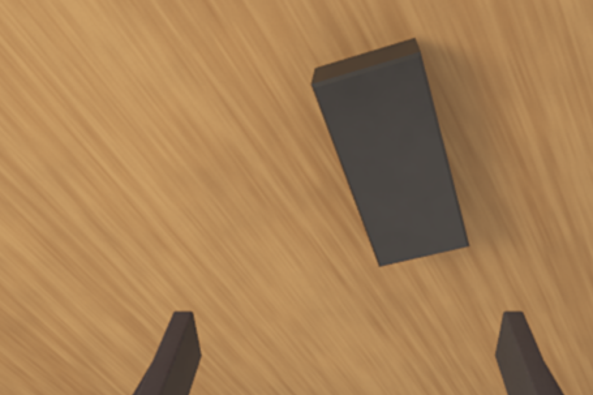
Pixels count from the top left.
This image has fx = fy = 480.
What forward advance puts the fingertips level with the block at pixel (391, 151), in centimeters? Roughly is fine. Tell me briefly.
About 10 centimetres along the axis.

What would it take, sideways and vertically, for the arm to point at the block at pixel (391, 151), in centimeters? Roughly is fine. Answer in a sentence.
It needs 2 centimetres right and 1 centimetre up.

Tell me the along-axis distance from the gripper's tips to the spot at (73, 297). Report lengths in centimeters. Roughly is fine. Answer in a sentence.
I'd say 13 centimetres.

